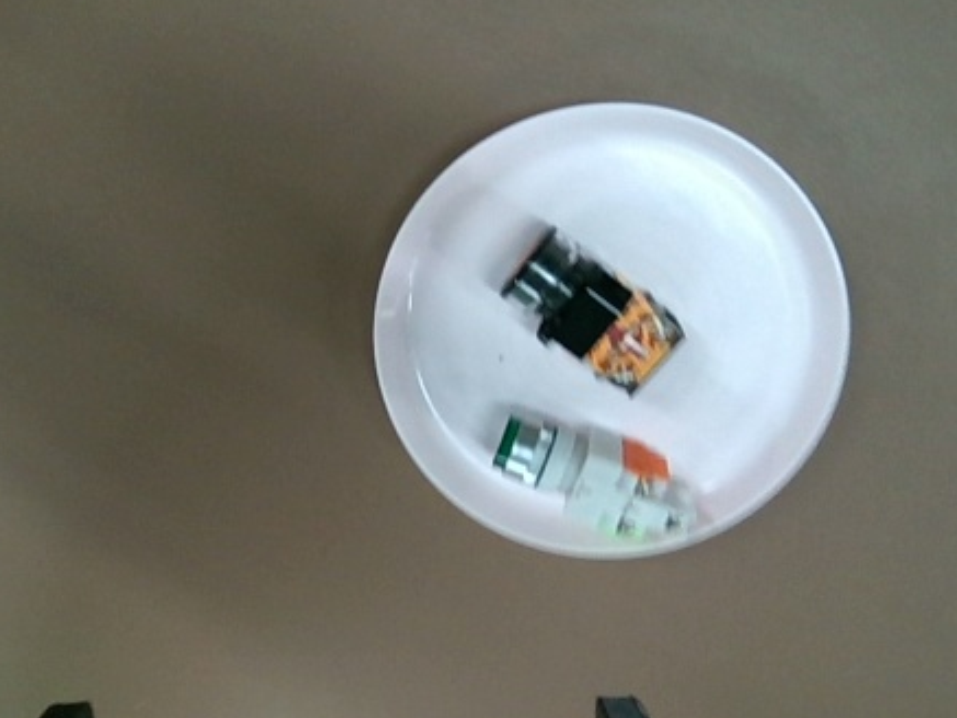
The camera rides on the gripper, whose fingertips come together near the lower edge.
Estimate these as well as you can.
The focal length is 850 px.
Prompt: Side offset from my fingertips to the white plate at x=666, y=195?
A: 11.5 cm to the right
B: 11.5 cm to the left
Response: A: 11.5 cm to the right

Prompt: Report the distance the white plate lies ahead of the fingertips along the gripper's heading.
A: 11.0 cm
B: 28.5 cm
C: 46.1 cm
D: 17.7 cm
Response: D: 17.7 cm

Prompt: Check the wrist cam and decide if the hand goes up or down to aim at the white plate.
A: down
B: up
Response: B: up

